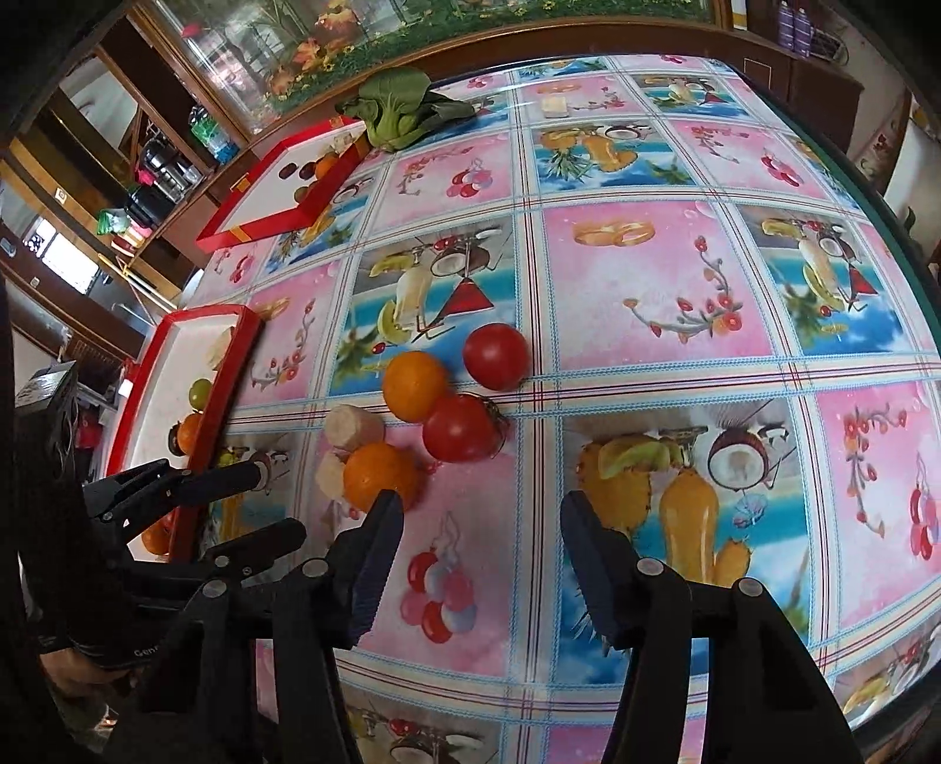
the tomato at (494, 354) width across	1.2 inches
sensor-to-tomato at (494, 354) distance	6.5 inches
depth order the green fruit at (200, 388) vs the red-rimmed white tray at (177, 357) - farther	the red-rimmed white tray
